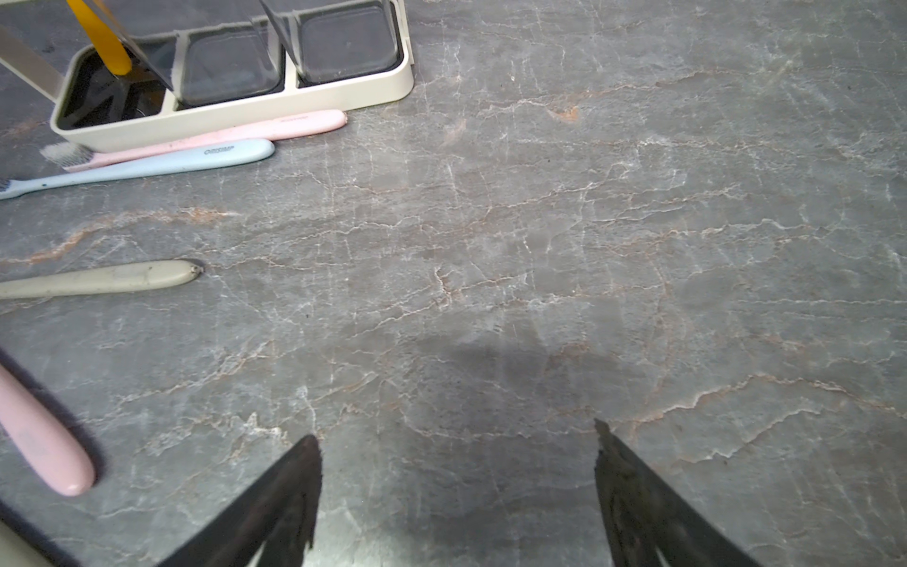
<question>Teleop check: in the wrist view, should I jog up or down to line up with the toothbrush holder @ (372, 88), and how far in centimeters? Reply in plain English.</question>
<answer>In the gripper's frame, the toothbrush holder @ (372, 88) sits relative to its pointing line, up or down, at 9.8 centimeters up.</answer>
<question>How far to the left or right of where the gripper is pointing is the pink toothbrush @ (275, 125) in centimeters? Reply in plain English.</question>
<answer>I need to move sideways to line up with the pink toothbrush @ (275, 125), and the move is 12.0 centimeters left.</answer>
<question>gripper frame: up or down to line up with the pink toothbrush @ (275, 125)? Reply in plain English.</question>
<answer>In the gripper frame, pointing straight at the pink toothbrush @ (275, 125) requires the gripper to move up.</answer>
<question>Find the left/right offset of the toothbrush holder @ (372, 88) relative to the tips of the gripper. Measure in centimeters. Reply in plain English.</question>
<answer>I need to move sideways to line up with the toothbrush holder @ (372, 88), and the move is 5.7 centimeters left.</answer>
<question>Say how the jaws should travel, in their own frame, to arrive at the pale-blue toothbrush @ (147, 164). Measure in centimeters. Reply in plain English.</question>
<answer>Expressed in the hand's own frame, the displacement to the pale-blue toothbrush @ (147, 164) is 19.7 centimeters left, 5.7 centimeters up and 14.5 centimeters forward.</answer>
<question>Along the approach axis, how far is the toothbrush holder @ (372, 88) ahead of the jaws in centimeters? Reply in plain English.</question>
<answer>The toothbrush holder @ (372, 88) lies ahead of the gripper tips, along the gripper axis, by 17.7 centimeters.</answer>
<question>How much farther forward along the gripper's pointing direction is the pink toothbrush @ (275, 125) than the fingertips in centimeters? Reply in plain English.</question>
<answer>For the fingertips to be even with the pink toothbrush @ (275, 125), the arm must advance 16.4 centimeters.</answer>
